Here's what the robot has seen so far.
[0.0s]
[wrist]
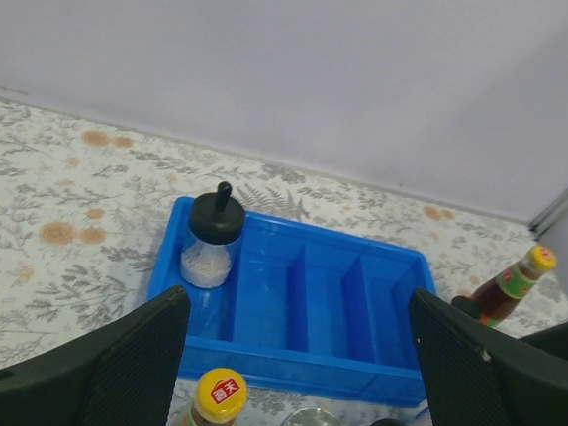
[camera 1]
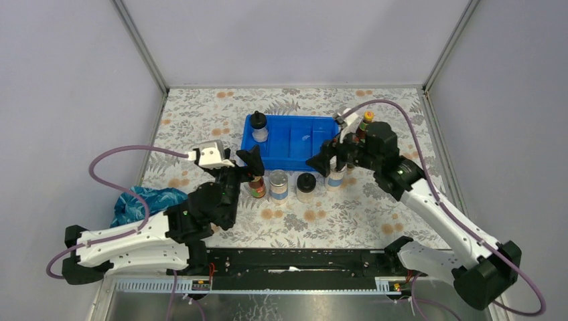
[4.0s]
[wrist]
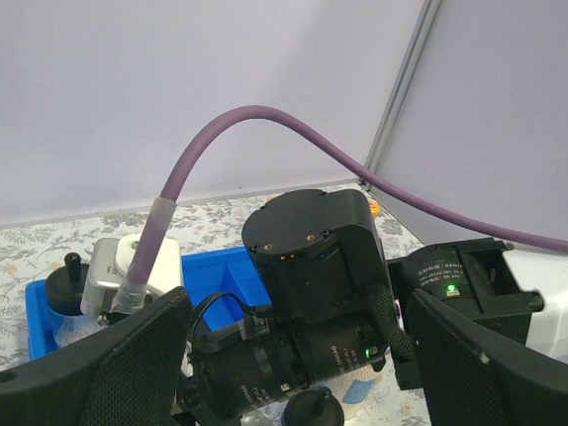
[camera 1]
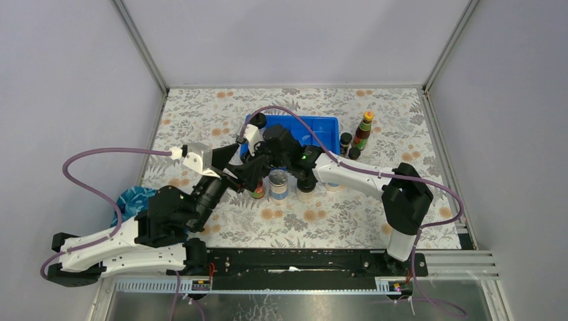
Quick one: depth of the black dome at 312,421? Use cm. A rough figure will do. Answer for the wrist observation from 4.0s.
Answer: Looking through the camera, the black dome at 312,421 is about 42 cm away.
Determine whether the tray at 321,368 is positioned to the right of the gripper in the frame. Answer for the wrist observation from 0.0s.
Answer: Yes.
